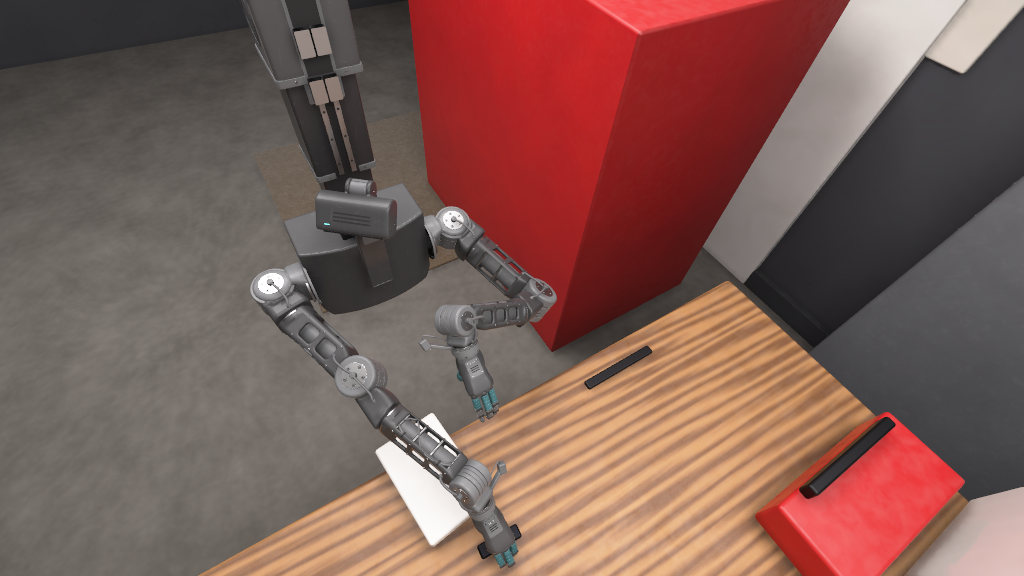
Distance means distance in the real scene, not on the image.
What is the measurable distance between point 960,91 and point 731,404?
5.075 ft

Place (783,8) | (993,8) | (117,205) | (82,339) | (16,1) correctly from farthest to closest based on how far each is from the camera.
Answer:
(16,1) → (117,205) → (82,339) → (993,8) → (783,8)

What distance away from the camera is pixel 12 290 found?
253.3 cm

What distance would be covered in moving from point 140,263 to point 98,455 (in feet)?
3.82

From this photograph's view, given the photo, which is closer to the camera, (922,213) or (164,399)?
(922,213)

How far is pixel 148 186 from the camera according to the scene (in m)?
3.09

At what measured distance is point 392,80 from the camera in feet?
13.38

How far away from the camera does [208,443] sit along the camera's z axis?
6.928 ft

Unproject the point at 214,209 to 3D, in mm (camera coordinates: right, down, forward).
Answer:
(-1973, -521, 2998)

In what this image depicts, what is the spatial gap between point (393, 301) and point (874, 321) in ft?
7.76

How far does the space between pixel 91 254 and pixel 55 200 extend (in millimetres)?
636

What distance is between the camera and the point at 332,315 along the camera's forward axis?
2569 millimetres

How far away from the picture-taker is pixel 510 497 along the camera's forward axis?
1174mm

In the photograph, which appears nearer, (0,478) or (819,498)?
(819,498)

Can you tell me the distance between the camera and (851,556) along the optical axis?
102.5 cm

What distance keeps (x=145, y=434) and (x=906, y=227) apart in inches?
142.69

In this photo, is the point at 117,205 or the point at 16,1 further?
the point at 16,1

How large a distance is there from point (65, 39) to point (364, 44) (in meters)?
2.45

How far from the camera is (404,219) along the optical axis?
3.914 ft

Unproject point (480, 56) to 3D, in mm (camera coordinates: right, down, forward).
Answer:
(-133, -977, 1908)

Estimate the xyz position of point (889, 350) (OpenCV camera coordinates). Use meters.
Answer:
(1.618, 0.268, 1.938)

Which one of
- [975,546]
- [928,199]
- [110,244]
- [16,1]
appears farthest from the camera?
[16,1]

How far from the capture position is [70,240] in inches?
108.97
